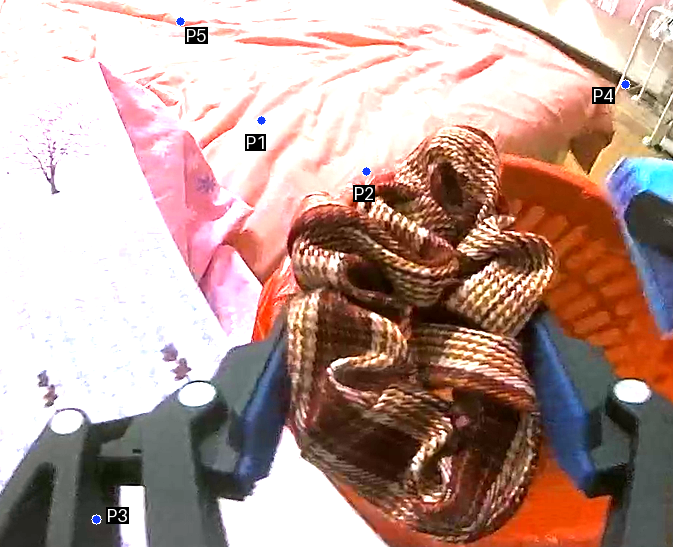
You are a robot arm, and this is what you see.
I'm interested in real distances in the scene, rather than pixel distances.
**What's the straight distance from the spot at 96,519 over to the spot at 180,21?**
Approximately 121.4 centimeters.

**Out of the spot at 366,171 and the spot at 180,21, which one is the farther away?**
The spot at 180,21.

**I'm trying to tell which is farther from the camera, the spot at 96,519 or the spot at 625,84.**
The spot at 625,84.

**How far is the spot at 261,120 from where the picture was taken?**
Approximately 73.6 centimeters.

